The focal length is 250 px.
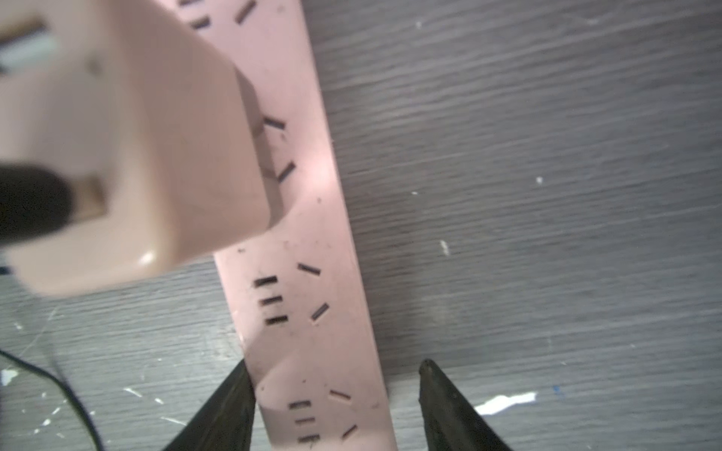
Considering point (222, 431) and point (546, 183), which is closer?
point (222, 431)

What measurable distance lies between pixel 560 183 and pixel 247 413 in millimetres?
139

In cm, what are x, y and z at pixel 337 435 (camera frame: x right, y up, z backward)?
(-0.4, -6.7, -8.7)

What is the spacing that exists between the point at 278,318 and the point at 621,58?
14.4cm

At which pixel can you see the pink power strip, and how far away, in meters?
(305, 233), 0.078 meters

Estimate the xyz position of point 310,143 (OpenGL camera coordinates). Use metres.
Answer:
(-0.011, 0.023, -0.075)

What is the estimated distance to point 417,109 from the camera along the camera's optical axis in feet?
0.311

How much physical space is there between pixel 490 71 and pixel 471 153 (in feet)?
0.089

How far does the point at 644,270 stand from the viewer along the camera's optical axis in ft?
0.320

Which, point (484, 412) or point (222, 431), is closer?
point (222, 431)

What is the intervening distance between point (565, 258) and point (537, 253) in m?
0.011

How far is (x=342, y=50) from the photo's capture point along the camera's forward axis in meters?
0.093

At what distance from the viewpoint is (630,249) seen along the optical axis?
97mm

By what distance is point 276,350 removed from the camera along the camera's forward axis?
8.3 centimetres

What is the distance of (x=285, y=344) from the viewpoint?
0.271 feet

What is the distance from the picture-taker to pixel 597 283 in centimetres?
10.0

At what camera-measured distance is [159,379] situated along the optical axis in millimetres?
120
